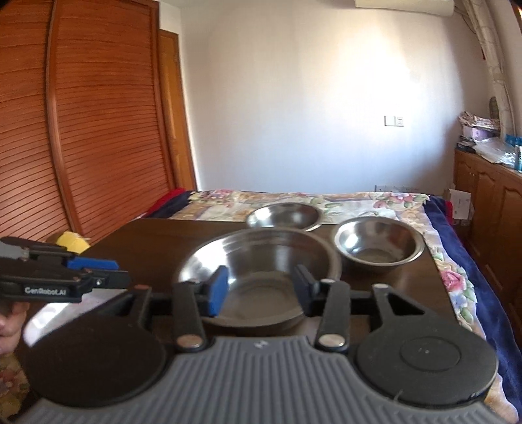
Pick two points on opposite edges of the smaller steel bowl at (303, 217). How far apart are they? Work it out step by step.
True size ≈ 12.7 cm
Edges: (250, 213), (322, 218)
Size in the image = sqrt((322 - 250)^2 + (218 - 213)^2) = 72 px
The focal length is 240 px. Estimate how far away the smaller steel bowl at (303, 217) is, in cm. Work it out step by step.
Depth = focal length * true size / size in the image = 240 * 12.7 / 72 = 42.3 cm
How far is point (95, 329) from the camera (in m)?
0.05
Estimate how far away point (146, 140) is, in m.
1.19
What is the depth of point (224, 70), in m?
1.99
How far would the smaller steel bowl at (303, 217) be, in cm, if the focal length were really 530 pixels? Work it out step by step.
Depth = focal length * true size / size in the image = 530 * 12.7 / 72 = 93.5 cm
